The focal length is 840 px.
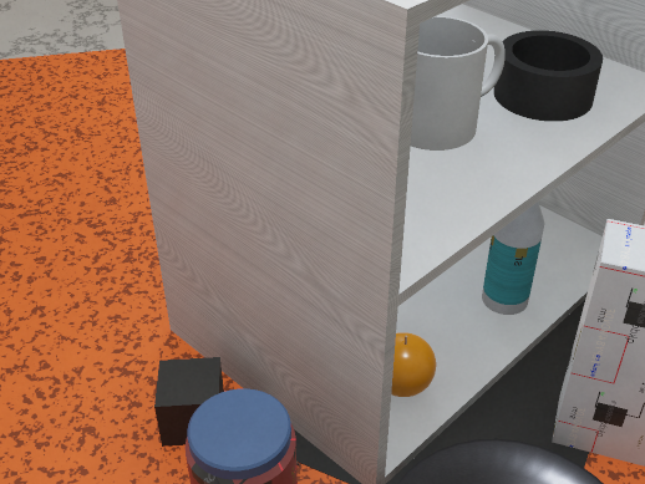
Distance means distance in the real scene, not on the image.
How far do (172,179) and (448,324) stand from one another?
0.342 meters

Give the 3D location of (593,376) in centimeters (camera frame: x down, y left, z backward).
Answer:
(11.9, -23.9, -73.4)

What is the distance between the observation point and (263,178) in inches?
25.77

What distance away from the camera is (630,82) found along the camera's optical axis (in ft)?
2.863

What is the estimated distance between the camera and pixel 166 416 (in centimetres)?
77.8

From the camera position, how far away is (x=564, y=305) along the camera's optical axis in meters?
0.934

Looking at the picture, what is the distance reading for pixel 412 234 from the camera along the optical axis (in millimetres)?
674

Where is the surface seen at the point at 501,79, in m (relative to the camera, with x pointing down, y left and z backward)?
(-0.160, -0.175, -0.823)

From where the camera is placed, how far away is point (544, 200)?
1.072 metres

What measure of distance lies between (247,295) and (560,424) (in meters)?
0.318

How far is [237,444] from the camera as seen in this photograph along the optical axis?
641mm

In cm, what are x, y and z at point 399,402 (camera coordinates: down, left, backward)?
(15.8, -7.5, -82.7)

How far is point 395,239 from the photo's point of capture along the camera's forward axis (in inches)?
22.71

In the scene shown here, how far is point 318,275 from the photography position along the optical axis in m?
0.661
